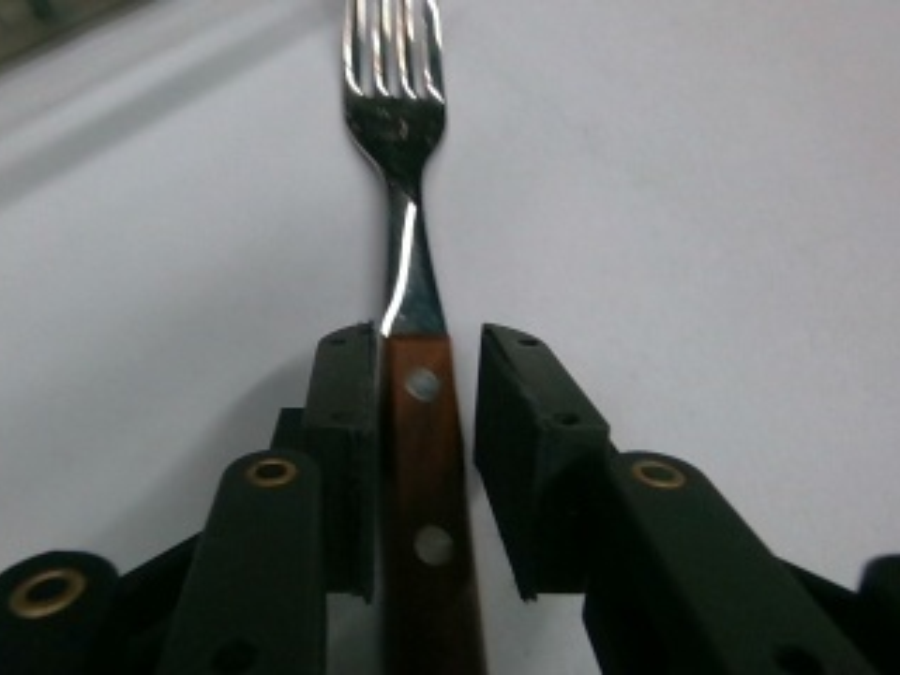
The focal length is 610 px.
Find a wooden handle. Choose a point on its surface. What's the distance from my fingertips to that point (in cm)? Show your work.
Where the fingertips would meet: at (426, 377), depth ≈ 11.4 cm
Wooden handle: at (434, 622), depth ≈ 8.1 cm
Forward = object depth − fingertip depth = 8.1 − 11.4 = -3.3 cm
Right of the fingertips ≈ -0.2 cm
Down from the fingertips ≈ 3.1 cm
Distance = √(forward² + right² + down²) = √((-3.3)² + (-0.2)² + 3.1²) = 4.5 cm
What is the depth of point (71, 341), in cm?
11.5
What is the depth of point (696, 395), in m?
0.12
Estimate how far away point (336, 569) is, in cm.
7.4
